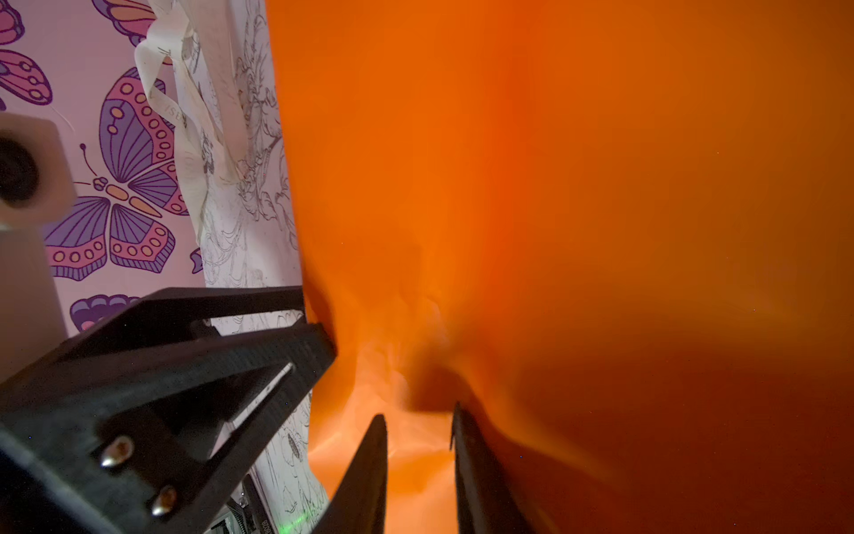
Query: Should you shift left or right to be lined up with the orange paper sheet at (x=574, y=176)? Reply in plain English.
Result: Aligning the TCP with the orange paper sheet at (x=574, y=176) requires a shift to the right.
